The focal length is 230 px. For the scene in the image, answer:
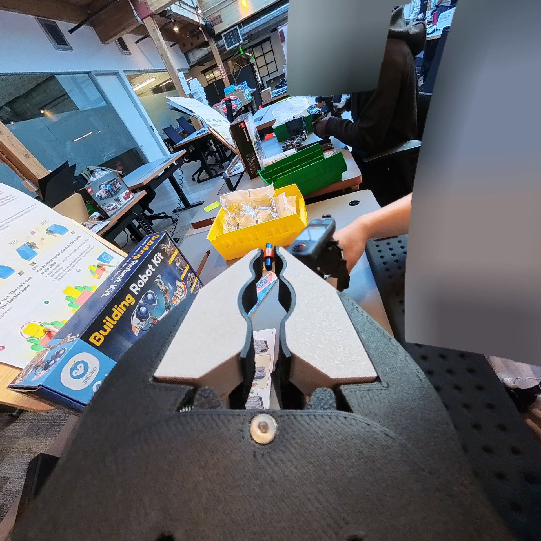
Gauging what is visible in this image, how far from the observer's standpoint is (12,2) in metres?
3.549

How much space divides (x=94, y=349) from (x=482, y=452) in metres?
0.488

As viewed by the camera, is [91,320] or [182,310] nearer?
[182,310]

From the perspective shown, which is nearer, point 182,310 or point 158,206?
point 182,310

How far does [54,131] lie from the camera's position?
3.920 m

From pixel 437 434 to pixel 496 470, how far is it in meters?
0.317

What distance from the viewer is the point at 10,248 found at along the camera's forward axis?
1.248 feet

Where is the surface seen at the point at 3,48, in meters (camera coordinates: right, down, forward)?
(-3.994, -3.319, 3.395)

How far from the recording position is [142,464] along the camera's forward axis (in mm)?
45

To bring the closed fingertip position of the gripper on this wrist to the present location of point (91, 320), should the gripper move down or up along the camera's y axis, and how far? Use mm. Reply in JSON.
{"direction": "down", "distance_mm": 85}

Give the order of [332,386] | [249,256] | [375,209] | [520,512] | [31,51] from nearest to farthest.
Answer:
[332,386]
[249,256]
[520,512]
[375,209]
[31,51]

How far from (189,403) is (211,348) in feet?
0.054

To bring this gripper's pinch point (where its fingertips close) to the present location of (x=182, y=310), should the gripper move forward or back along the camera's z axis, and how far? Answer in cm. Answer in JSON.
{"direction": "back", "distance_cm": 6.5}

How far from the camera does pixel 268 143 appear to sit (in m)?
1.711

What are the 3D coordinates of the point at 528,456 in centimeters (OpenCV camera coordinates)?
(26.7, 19.2, 23.5)

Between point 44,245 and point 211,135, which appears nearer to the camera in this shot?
point 44,245

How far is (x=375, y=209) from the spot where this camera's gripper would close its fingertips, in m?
0.638

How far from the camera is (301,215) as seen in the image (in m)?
0.700

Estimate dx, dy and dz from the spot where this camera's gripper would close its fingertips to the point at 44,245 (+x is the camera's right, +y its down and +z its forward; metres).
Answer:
(-0.421, -0.032, 0.271)

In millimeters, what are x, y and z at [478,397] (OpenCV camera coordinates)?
(257, 157, 281)

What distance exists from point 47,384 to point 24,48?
20.461 feet

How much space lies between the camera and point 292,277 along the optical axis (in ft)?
0.346

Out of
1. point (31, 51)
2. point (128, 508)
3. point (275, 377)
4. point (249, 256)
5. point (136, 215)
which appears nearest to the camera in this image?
point (128, 508)

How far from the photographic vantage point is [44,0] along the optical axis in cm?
398.2

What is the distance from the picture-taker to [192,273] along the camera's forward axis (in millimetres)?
548

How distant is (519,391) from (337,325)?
0.383 m

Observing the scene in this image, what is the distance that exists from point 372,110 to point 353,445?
115.9 cm
